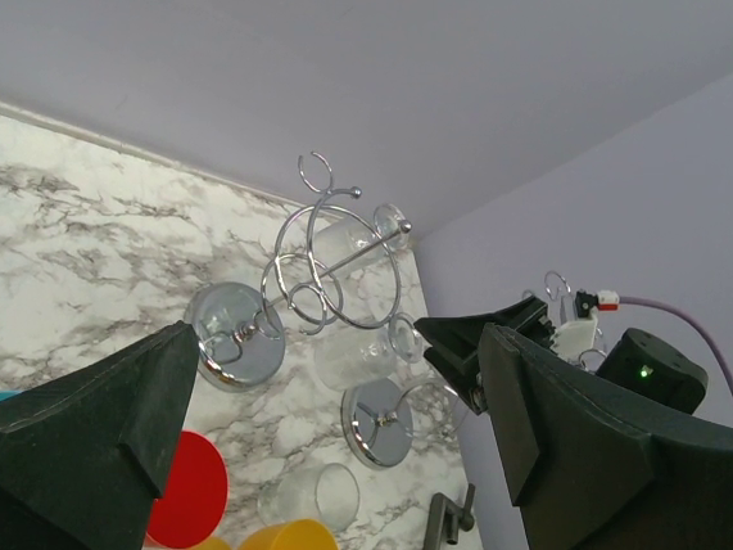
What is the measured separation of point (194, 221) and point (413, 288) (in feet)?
1.62

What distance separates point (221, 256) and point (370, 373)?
0.926 ft

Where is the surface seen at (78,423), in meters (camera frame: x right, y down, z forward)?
(-0.051, 0.026, 0.088)

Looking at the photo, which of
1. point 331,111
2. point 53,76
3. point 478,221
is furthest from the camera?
point 478,221

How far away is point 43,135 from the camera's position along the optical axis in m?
0.58

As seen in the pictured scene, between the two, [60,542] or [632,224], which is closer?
[60,542]

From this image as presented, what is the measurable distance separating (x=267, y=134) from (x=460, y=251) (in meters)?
0.51

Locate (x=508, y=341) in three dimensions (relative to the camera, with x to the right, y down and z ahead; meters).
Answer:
(0.037, 0.017, 0.131)

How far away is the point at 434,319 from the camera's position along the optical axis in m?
0.51

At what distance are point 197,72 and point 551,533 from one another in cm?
61.0

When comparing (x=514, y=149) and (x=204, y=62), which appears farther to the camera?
(x=514, y=149)

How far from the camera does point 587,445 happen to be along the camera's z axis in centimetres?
8.5

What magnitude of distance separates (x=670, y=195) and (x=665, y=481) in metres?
0.87

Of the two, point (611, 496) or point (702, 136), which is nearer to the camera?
point (611, 496)

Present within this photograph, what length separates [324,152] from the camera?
77.2 cm

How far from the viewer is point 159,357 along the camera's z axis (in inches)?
4.87

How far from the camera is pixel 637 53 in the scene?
0.69 meters

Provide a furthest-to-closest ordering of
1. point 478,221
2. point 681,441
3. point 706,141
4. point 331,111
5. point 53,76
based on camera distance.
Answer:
point 478,221 → point 706,141 → point 331,111 → point 53,76 → point 681,441

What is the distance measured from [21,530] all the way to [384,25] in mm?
600

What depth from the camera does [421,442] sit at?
87.1cm

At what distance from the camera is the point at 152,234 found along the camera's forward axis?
63.7 centimetres

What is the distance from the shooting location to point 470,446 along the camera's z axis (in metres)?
0.95

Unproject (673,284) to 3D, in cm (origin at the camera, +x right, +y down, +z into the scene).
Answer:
(47.4, 1.5, 77.6)
